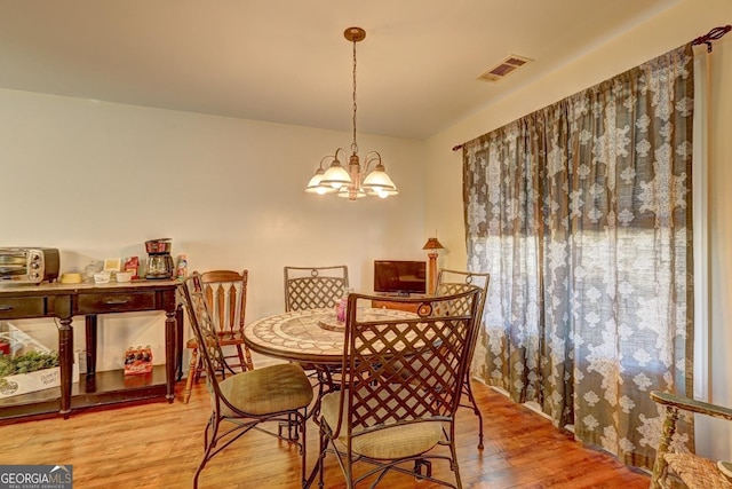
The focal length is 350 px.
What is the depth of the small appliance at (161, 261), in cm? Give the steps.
Edge pixels: (159, 238), (159, 279)
Physical size ≈ 35.1 cm
Size in the image = 279 - 238 = 41 px
Distance = focal length · physical size / size in the image = 350 · 35.1 / 41 = 299.6 cm
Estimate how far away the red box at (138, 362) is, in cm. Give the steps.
Edge pixels: (138, 345), (138, 375)
Physical size ≈ 25.1 cm
Size in the image = 375 - 345 = 30 px
Distance = focal length · physical size / size in the image = 350 · 25.1 / 30 = 292.8 cm
